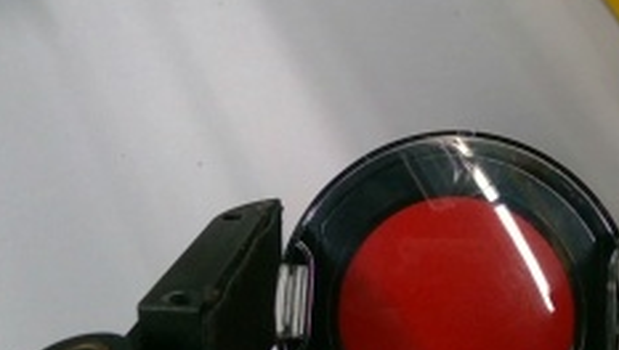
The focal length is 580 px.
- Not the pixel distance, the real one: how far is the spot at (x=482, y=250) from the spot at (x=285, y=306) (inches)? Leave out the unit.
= 1.2
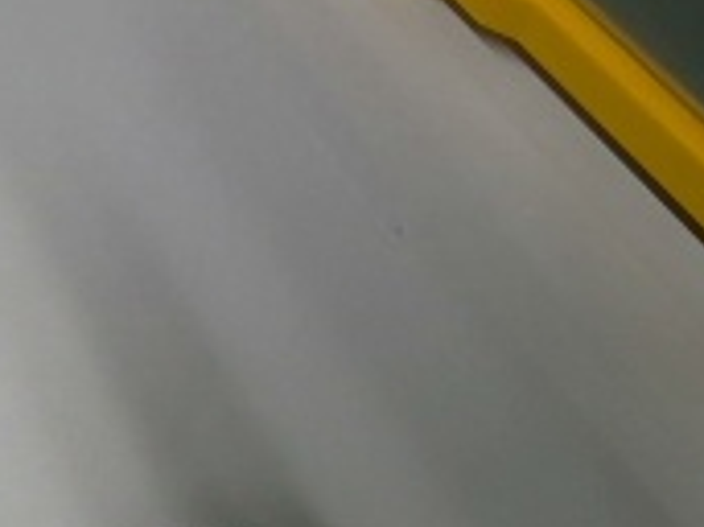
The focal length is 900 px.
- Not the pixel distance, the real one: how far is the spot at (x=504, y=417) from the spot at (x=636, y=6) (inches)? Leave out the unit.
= 3.5
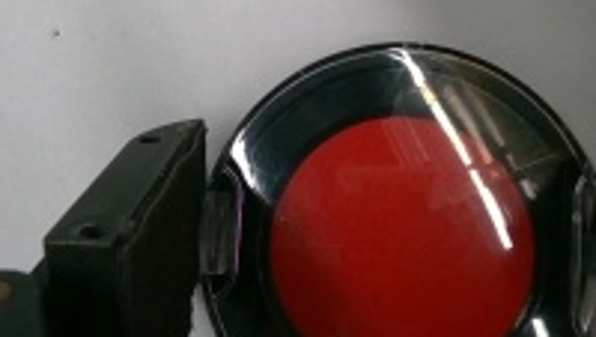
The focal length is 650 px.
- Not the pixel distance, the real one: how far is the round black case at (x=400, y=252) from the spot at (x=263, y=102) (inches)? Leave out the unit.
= 1.0
